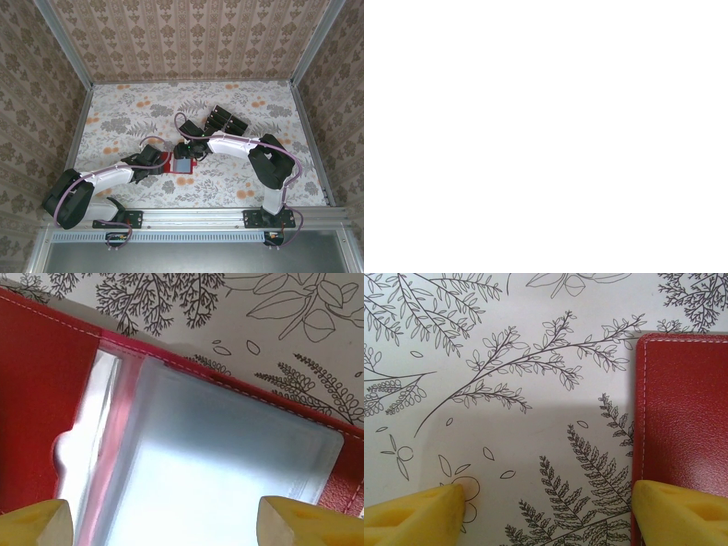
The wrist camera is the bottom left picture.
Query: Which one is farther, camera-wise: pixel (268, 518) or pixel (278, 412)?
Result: pixel (278, 412)
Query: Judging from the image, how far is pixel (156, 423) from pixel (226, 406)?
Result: 2.6 cm
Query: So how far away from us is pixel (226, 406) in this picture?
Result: 12.2 cm
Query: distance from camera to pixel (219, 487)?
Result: 13.0 cm
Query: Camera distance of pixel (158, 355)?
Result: 12.6 cm
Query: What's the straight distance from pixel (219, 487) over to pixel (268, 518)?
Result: 4.1 cm
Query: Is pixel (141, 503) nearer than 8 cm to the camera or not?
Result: nope
